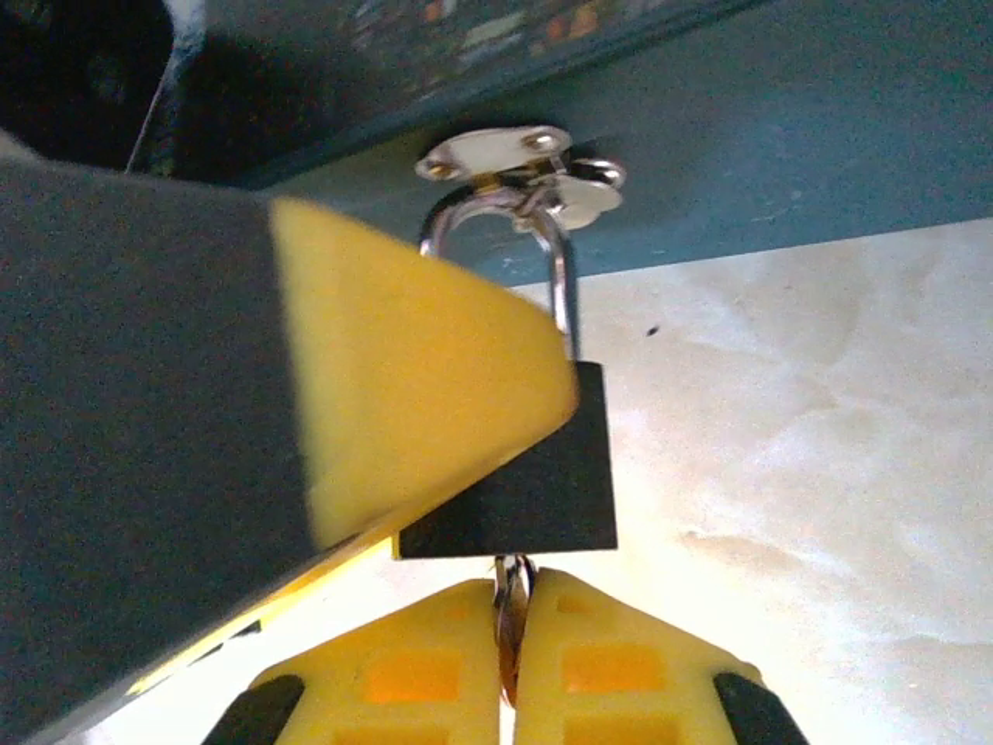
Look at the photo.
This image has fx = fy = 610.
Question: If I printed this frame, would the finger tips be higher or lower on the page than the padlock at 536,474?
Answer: lower

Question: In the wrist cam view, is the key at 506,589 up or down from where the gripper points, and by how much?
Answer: 1.0cm up

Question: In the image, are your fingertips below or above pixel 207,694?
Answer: above

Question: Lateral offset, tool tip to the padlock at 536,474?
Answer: 0.4cm right

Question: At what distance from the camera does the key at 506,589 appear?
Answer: 8.4cm

